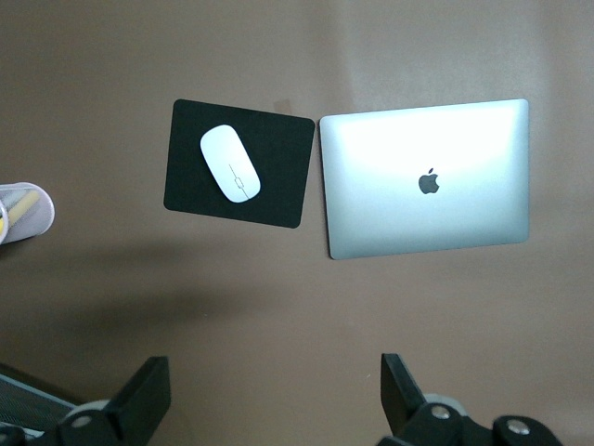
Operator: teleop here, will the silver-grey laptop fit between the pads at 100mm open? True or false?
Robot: False.
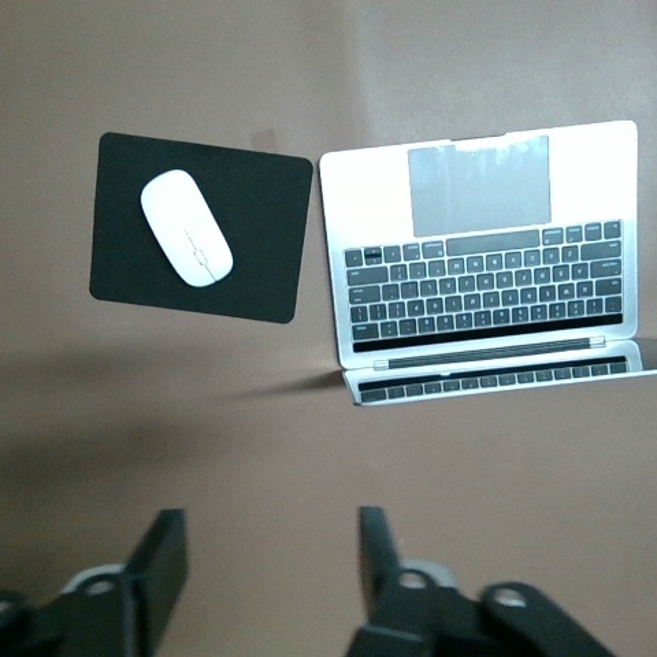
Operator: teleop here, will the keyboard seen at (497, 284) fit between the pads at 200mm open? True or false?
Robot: True.
